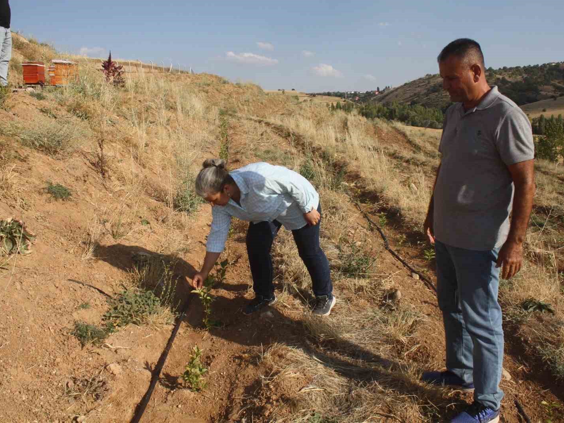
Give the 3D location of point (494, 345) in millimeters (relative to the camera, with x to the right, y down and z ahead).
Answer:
(1112, 699, 2129)

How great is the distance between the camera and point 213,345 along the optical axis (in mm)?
3267

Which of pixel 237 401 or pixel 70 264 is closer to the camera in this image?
pixel 237 401

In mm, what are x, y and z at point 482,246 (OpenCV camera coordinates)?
(1020, 178, 2069)

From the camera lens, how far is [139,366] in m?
2.95

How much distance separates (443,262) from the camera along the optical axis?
2.39m

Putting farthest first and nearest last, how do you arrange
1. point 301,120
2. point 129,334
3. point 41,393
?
point 301,120, point 129,334, point 41,393

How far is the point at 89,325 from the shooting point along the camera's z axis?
2978mm

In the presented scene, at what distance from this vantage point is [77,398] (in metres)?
2.55

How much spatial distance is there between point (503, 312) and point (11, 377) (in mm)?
3805

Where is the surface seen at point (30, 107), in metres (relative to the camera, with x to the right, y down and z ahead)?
(-3.62, -1.50, 5.89)

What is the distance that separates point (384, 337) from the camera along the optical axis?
327 centimetres

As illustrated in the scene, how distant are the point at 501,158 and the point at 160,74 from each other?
24077 millimetres

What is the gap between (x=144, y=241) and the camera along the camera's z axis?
4.45 m

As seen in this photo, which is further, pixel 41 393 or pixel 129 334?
pixel 129 334

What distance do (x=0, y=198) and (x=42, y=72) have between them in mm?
5239

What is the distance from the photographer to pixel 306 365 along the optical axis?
2.87 metres

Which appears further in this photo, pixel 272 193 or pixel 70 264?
pixel 70 264

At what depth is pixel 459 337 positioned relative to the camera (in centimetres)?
245

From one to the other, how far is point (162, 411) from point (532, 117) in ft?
144

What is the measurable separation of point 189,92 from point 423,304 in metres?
17.3

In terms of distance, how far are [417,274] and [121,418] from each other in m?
3.17

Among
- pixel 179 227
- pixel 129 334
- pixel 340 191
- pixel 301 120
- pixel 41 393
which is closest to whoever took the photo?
pixel 41 393
